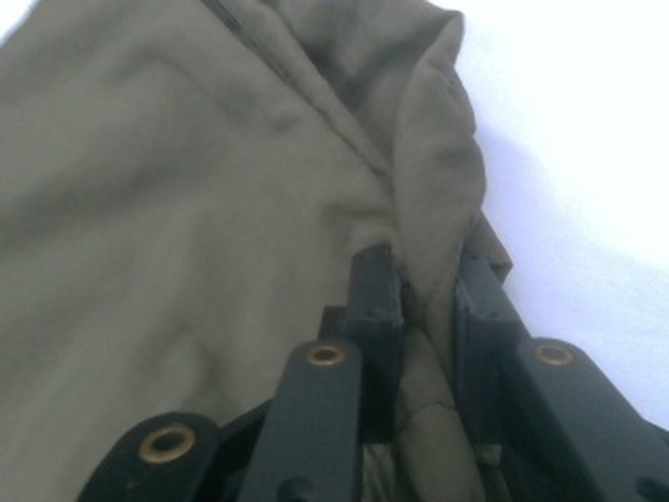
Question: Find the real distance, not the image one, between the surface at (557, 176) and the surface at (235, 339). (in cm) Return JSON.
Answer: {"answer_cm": 9.6}

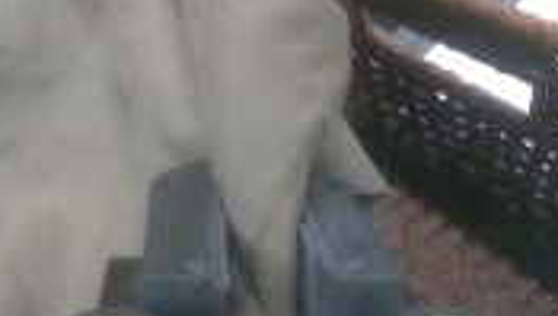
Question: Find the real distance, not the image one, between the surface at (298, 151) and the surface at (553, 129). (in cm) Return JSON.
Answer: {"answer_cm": 17.9}

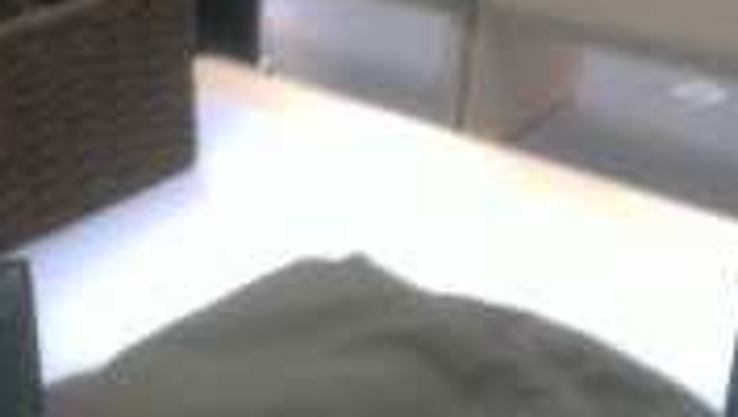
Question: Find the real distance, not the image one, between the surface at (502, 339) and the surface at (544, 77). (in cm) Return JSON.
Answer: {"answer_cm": 199.5}

